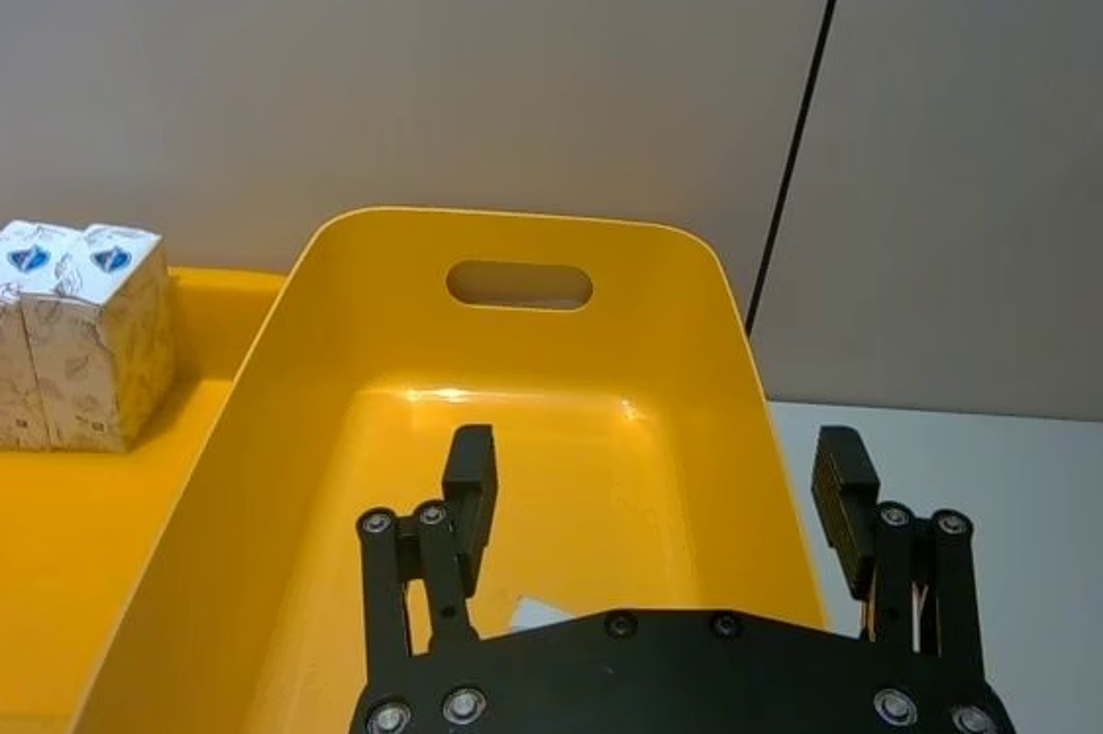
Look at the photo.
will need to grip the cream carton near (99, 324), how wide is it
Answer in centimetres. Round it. Around 7 cm across.
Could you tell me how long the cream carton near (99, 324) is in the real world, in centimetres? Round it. 11 cm, roughly.
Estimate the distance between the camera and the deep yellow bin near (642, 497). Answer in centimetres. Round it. Depth: 41 cm.
